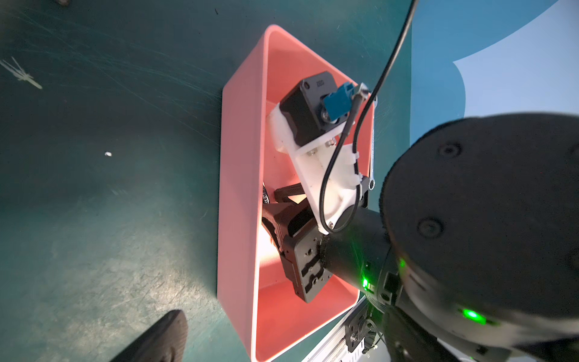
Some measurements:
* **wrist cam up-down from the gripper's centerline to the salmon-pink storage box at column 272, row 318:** down by 4.3 inches
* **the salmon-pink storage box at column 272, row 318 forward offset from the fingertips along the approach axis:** 2.4 inches
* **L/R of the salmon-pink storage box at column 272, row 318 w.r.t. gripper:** left
